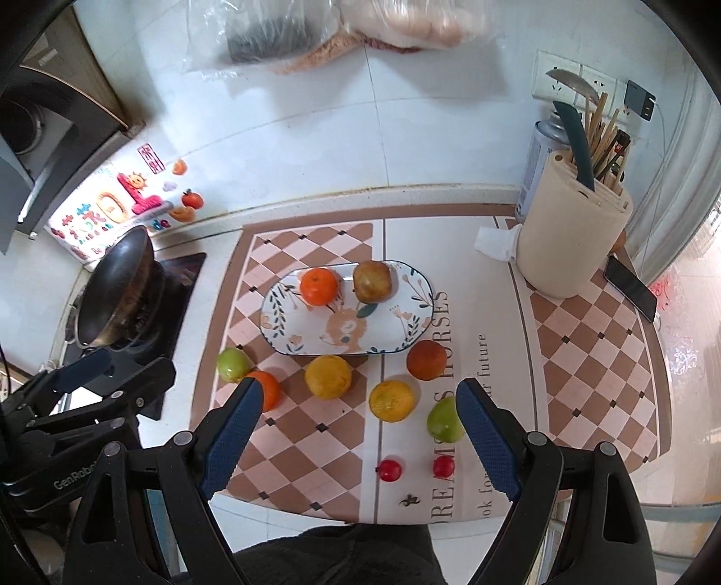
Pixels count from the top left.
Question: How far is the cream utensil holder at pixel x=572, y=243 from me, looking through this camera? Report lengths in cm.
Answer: About 29.2 cm.

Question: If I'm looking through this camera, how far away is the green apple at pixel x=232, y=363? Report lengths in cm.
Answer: About 39.5 cm.

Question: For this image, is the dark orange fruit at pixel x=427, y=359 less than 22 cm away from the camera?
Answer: Nope.

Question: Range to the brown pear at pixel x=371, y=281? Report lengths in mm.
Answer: About 396 mm.

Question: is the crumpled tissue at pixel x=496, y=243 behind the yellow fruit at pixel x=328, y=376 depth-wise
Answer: Yep.

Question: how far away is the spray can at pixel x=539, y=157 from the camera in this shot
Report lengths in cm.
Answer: About 33.5 cm.

